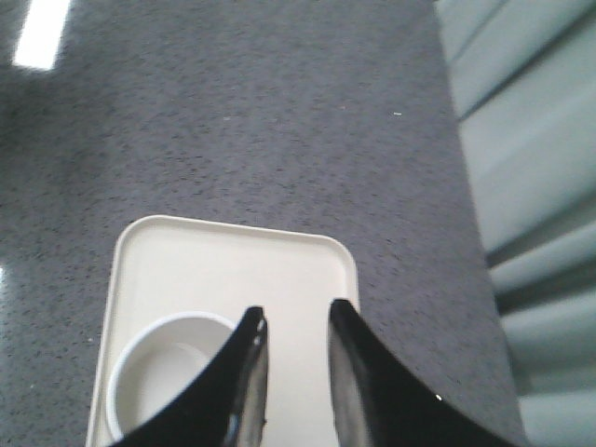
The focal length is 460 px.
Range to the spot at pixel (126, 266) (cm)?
~37.7 cm
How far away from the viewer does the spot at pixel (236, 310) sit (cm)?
~39.9 cm
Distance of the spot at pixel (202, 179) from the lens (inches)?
~17.3 in
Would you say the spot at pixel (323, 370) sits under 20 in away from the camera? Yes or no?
yes
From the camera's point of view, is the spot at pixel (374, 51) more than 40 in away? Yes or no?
no
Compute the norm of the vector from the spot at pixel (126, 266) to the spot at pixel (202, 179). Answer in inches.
~4.4 in
